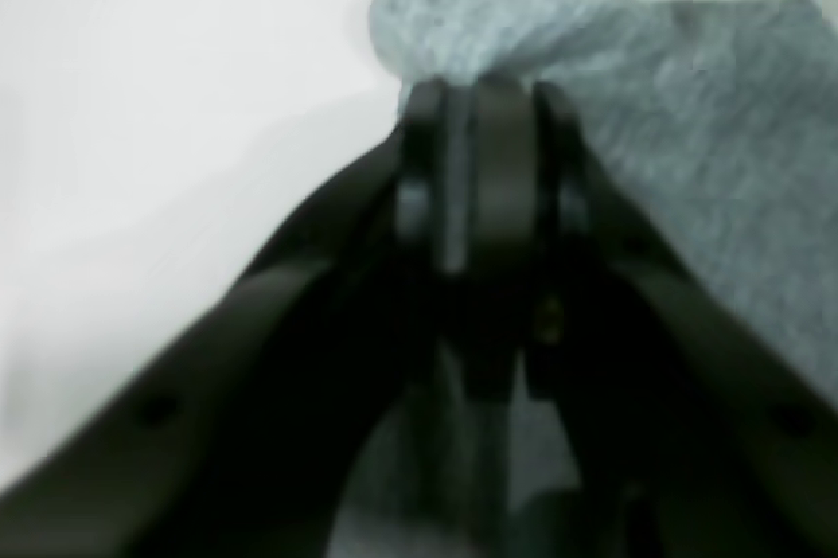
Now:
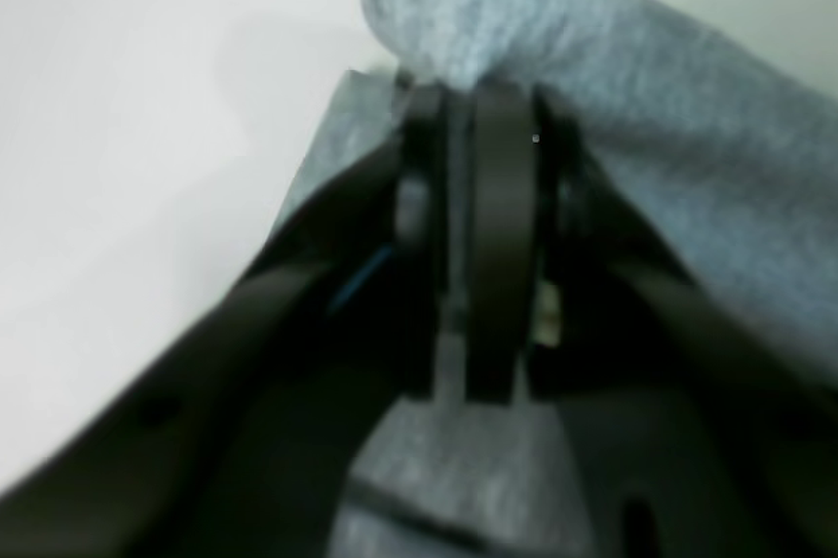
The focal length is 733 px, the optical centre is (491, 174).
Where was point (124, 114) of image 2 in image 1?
out of view
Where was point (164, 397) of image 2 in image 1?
on the gripper
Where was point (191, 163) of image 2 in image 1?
[20, 363]
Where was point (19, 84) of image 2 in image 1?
out of view
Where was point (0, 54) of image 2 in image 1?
out of view
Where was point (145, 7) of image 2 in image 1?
out of view
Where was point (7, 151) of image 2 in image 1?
out of view
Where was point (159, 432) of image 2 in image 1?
on the gripper
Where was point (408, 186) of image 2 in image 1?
on the gripper
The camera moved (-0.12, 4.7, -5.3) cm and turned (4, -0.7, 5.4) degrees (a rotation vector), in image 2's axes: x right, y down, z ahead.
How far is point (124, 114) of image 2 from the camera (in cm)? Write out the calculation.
In image 1: out of view, so can't triangulate
Depth by eye ≈ 16.4 cm
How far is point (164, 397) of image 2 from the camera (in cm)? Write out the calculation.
In image 1: it moves with the camera, so can't triangulate
Depth by eye ≈ 6.4 cm
